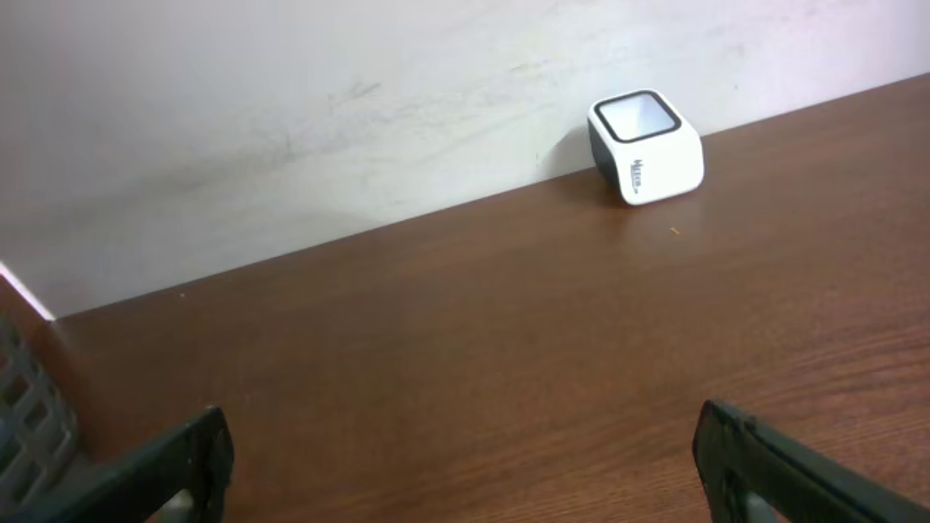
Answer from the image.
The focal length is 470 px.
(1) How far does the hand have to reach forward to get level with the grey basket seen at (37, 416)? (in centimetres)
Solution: 16.7 cm.
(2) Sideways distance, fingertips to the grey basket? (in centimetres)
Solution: 29.1 cm left.
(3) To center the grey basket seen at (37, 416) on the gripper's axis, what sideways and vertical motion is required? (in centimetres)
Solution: 29.1 cm left; 16.1 cm down.
